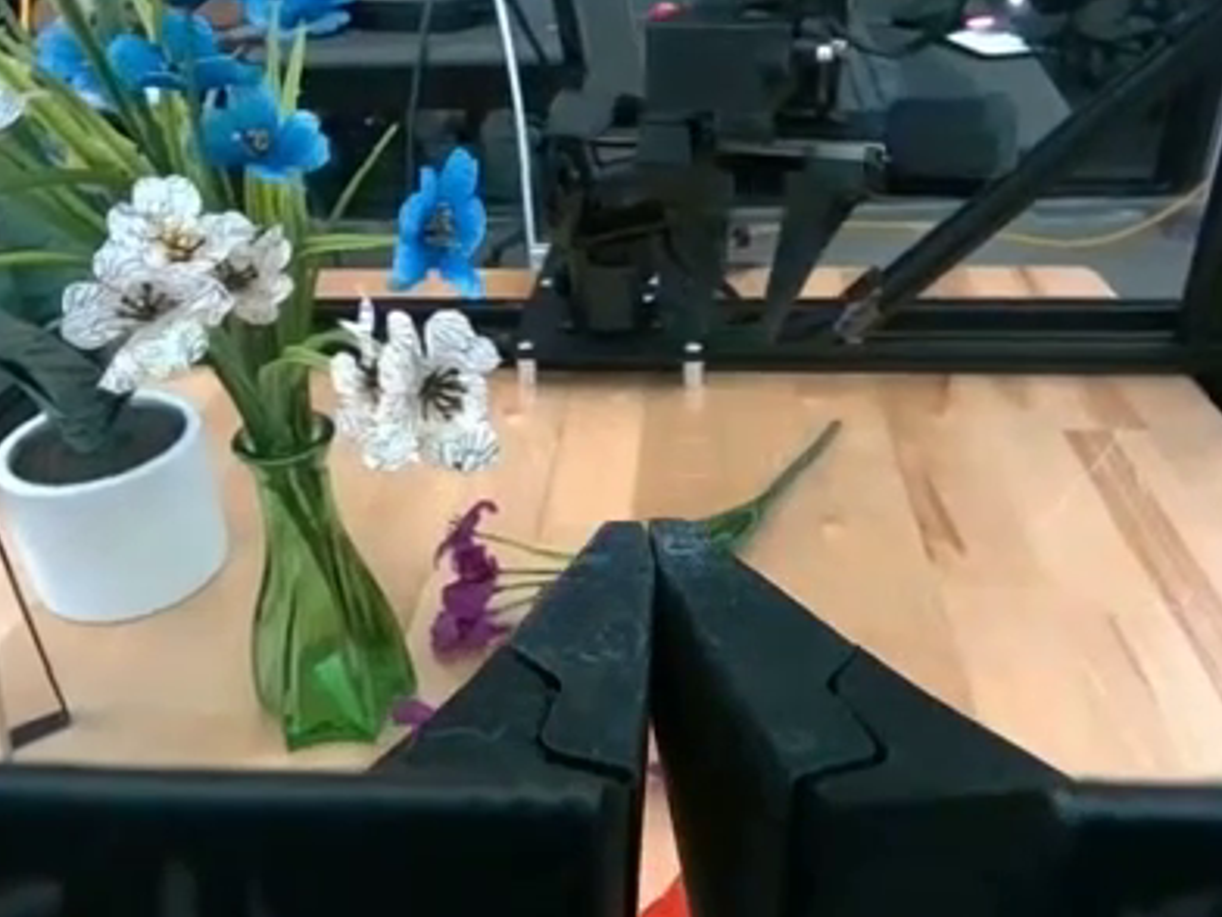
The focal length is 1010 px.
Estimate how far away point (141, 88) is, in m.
0.259
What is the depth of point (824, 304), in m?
0.676
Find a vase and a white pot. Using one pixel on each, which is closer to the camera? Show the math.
Vase: at (328, 653), depth ≈ 40.6 cm
White pot: at (120, 538), depth ≈ 45.9 cm
Depths: 40.6 < 45.9
Answer: vase
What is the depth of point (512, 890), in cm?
3.6
